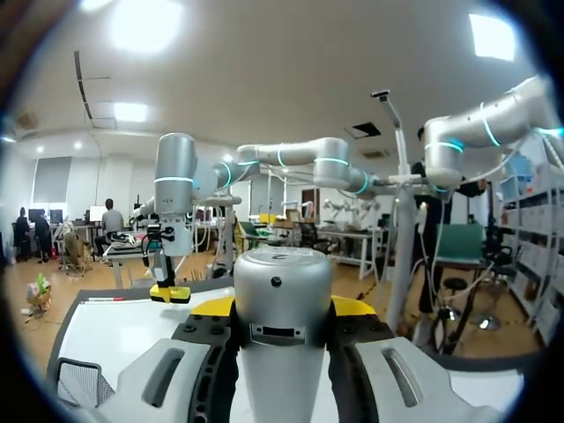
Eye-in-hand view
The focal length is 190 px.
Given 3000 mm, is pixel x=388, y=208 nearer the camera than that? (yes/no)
No.
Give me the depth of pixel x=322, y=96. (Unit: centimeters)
213.5 cm, roughly.
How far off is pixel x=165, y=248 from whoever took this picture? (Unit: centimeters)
Approximately 34.6 cm.
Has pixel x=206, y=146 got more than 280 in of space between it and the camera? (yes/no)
No.
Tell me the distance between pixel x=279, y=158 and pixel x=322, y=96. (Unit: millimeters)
Close to 2078 mm.
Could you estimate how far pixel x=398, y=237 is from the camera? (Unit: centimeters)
About 85.6 cm.
